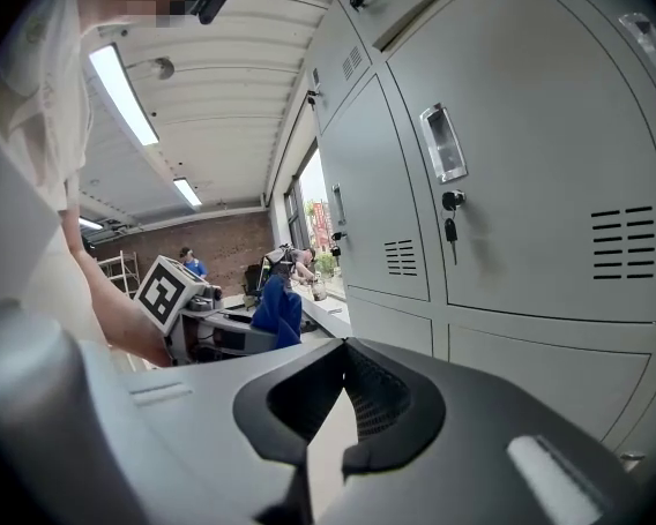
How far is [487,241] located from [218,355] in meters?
0.335

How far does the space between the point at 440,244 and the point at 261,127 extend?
2793 millimetres

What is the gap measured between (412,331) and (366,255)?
0.586ft

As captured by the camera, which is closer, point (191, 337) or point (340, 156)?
point (191, 337)

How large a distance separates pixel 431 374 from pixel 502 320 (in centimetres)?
17.4

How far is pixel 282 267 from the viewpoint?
231.9cm

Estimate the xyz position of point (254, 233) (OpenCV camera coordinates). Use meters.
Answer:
(-1.997, -0.768, 4.568)

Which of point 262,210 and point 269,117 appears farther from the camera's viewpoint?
point 262,210

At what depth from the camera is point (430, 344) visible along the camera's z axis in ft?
0.815

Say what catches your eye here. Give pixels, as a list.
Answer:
- locker door [529, 169]

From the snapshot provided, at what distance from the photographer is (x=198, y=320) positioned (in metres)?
0.169

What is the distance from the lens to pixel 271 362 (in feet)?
0.252

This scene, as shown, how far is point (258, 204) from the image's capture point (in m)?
4.426

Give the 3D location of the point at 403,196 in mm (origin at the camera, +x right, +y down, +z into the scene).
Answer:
(116, -102, 244)

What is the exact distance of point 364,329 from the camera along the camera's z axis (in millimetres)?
441

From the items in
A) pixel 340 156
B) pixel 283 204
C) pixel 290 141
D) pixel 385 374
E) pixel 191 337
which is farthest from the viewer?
pixel 283 204

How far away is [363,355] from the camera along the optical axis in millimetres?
86

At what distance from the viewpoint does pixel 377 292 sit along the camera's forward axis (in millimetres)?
360
